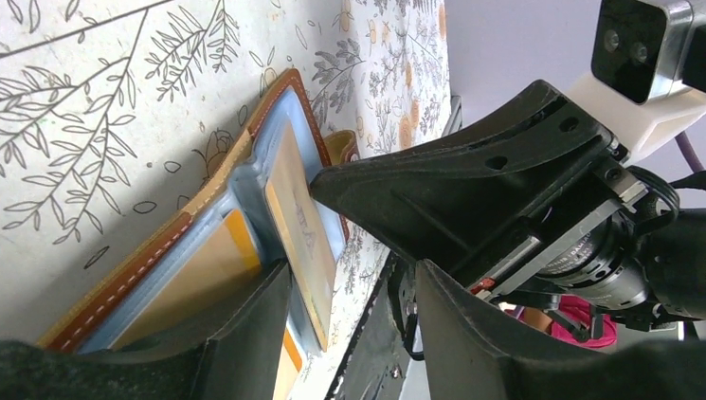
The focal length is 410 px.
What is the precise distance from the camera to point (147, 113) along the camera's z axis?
0.379 feet

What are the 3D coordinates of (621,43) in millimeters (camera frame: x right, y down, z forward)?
(122, -71, 183)

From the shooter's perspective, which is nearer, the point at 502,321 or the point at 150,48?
the point at 502,321

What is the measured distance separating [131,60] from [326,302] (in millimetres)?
126

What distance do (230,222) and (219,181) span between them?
1.3cm

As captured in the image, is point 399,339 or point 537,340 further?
point 399,339

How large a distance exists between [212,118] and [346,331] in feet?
0.526

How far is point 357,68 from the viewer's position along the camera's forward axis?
0.255 m

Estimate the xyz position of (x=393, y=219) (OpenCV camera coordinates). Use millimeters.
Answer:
(19, 9, 191)

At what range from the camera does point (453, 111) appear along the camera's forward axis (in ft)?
1.917

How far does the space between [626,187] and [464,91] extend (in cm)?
48.8

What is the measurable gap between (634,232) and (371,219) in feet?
0.472

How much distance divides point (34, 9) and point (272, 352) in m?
0.102

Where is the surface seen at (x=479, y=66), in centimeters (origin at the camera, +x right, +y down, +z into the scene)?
(18.2, -19.1, 58.7)

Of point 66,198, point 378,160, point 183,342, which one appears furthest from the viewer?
point 378,160

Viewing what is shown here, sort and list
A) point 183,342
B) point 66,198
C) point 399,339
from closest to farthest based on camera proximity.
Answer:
point 183,342, point 66,198, point 399,339

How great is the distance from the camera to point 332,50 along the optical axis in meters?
0.223

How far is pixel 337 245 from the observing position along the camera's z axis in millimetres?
219

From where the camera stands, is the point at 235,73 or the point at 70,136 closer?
the point at 70,136

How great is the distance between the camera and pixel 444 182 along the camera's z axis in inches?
7.16

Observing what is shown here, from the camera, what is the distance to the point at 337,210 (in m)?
0.187

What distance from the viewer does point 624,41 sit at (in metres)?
0.182

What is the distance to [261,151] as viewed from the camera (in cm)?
13.8
